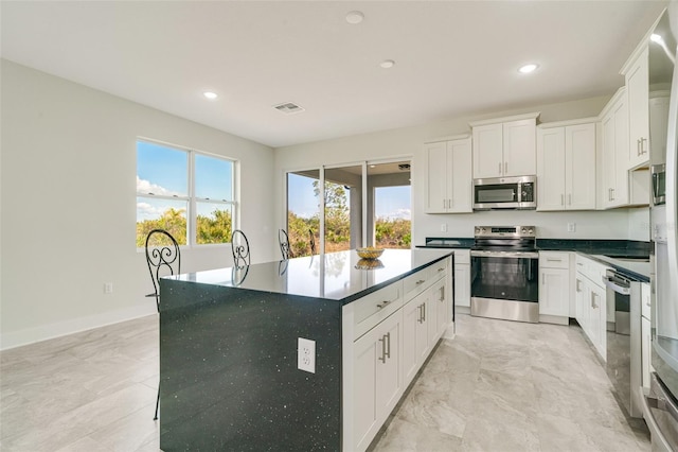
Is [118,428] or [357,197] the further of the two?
[357,197]

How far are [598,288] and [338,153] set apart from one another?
4259 mm

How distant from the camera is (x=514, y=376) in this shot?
249cm

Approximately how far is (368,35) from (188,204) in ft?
11.8

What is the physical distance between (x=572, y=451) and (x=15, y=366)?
400 centimetres

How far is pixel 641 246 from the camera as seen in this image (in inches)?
137

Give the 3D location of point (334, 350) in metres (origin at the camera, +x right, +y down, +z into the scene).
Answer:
(-0.02, 0.46, 1.20)

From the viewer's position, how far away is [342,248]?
6027 millimetres

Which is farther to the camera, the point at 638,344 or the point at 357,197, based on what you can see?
the point at 357,197

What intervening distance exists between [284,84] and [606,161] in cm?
364

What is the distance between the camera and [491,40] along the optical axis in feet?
9.11

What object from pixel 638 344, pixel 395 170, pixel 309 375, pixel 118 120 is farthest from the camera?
pixel 395 170

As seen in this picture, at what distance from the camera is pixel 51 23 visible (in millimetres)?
2561

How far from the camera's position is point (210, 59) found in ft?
10.1

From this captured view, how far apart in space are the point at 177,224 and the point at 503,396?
4.49 meters

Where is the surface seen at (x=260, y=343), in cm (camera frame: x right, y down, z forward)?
(-33, 49, 136)

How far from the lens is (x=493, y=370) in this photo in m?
2.58

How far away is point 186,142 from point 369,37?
330cm

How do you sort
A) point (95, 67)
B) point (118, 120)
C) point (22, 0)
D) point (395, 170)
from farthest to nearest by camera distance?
point (395, 170) > point (118, 120) > point (95, 67) > point (22, 0)

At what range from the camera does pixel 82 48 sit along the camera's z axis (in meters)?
2.90

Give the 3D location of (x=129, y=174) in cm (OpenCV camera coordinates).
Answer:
(-265, -65, 411)

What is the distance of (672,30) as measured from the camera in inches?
31.2
